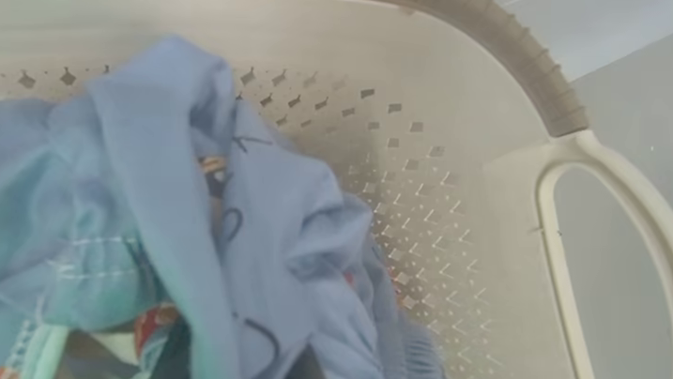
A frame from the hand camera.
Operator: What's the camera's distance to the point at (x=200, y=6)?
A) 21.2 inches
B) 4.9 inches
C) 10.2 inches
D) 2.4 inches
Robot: B) 4.9 inches
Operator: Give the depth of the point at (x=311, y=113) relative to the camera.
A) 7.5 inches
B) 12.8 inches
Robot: A) 7.5 inches
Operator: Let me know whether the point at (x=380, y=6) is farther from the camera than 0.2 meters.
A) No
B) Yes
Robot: A) No
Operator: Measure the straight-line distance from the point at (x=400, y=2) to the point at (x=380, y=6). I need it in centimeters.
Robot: 0.6 centimeters
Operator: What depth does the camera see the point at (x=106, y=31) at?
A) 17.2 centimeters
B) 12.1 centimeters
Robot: B) 12.1 centimeters
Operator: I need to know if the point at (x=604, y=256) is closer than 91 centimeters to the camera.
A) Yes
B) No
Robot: A) Yes
